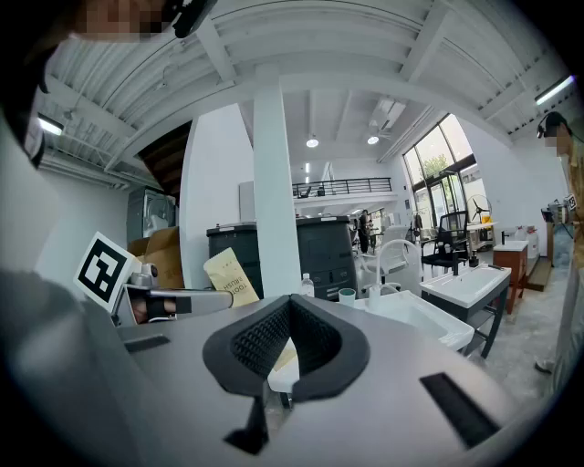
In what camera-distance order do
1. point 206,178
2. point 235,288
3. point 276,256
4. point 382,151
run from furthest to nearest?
point 382,151, point 206,178, point 276,256, point 235,288

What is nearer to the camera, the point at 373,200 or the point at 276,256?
the point at 276,256

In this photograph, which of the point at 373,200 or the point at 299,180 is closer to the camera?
the point at 373,200

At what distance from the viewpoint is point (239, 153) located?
2.237 m

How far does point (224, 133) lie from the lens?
5.547 ft

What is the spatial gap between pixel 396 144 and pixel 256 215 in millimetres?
6497

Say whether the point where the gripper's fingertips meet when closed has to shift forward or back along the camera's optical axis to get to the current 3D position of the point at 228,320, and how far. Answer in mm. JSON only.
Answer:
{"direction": "back", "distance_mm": 40}

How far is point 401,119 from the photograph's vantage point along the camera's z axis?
343.2 centimetres

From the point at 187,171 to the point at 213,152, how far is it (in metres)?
0.541

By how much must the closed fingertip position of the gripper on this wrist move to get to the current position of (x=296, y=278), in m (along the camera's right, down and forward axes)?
(0.022, 0.200, 0.594)

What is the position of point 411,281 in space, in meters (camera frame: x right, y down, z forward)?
(1.833, 0.786, 1.668)

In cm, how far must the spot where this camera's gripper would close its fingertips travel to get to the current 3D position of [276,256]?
61.0

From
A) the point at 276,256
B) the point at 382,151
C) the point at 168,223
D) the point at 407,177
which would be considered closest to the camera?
the point at 276,256

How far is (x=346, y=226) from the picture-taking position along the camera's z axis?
42.37 inches

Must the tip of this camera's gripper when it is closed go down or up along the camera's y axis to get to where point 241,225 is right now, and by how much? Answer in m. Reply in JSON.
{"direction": "up", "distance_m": 0.090}

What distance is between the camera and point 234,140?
200.5 centimetres

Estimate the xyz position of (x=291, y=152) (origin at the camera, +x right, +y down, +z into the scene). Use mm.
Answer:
(-73, -3509, 5730)

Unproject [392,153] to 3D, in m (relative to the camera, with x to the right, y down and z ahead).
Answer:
(4.335, -3.351, 4.773)

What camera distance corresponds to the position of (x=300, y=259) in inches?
38.19

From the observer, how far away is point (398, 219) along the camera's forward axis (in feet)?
17.305

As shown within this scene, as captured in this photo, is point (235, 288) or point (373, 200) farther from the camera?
point (373, 200)

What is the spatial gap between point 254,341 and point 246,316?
1.5 cm

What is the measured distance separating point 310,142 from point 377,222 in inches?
179.11

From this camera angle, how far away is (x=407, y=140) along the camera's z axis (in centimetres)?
381.2

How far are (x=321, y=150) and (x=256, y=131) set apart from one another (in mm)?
5843

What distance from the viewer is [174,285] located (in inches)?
38.00

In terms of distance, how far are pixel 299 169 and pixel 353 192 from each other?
101.95 inches
